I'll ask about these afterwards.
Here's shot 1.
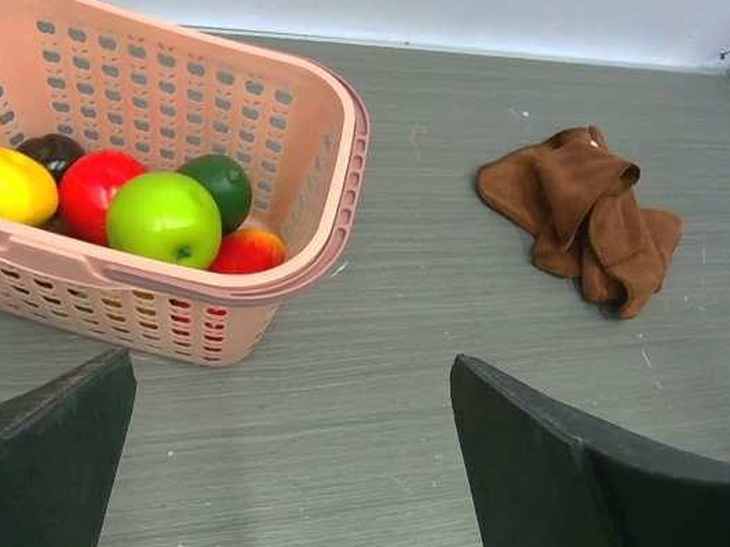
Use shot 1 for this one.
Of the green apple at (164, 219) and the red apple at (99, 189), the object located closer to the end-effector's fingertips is the green apple.
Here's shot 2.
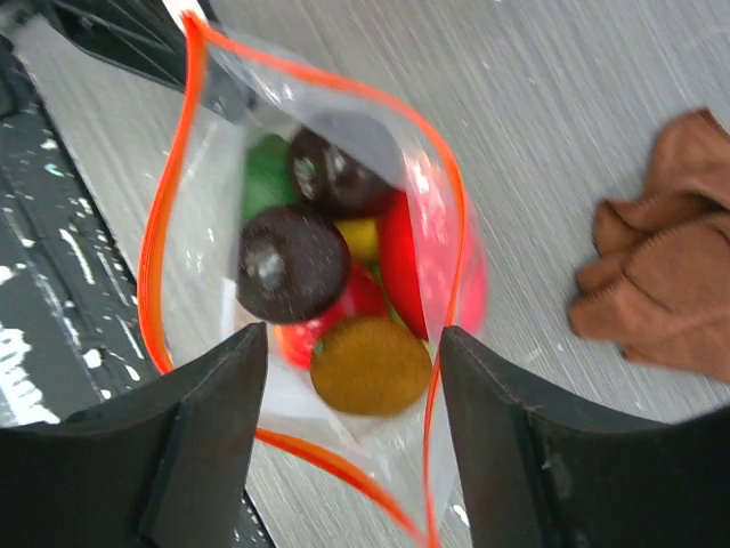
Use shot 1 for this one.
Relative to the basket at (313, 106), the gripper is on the left.
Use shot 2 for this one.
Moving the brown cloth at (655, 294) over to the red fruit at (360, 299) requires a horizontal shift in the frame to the left.
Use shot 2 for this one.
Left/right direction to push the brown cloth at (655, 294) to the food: left.
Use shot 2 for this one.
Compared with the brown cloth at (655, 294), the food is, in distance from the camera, closer.
